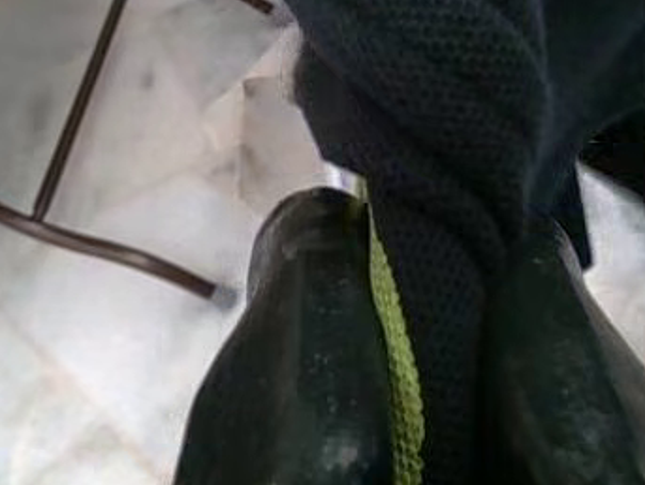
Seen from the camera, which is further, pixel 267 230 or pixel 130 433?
pixel 130 433

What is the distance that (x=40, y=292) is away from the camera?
3.081ft

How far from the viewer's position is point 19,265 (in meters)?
0.963

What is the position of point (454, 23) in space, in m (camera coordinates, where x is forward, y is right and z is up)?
(0.060, 0.011, 0.018)

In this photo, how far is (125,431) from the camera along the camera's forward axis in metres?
0.837

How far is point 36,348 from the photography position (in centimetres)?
90.2

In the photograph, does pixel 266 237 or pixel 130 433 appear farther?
pixel 130 433

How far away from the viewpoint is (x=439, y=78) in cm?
6.1

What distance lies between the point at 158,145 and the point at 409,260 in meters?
0.997

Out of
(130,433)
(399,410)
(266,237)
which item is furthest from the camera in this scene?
(130,433)

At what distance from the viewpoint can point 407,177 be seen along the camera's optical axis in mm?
65

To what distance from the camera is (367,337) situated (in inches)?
2.42

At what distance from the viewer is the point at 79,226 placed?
979mm

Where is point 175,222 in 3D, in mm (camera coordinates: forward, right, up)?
(957, -181, 27)

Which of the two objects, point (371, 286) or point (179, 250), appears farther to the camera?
point (179, 250)

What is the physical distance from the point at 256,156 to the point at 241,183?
0.043 metres

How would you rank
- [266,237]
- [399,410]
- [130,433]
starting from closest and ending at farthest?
1. [399,410]
2. [266,237]
3. [130,433]

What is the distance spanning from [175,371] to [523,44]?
2.726ft

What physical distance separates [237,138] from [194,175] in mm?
78

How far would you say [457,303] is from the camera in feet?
0.211

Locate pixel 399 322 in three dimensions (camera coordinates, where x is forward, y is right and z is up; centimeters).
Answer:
(6.3, 0.6, -0.6)

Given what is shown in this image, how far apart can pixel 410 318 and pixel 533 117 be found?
0.80 inches
